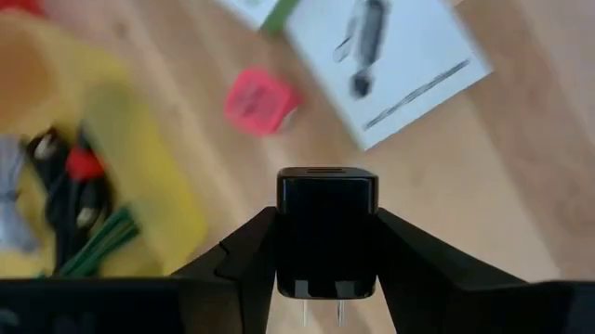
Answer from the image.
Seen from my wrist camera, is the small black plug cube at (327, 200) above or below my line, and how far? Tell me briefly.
1.5 centimeters up.

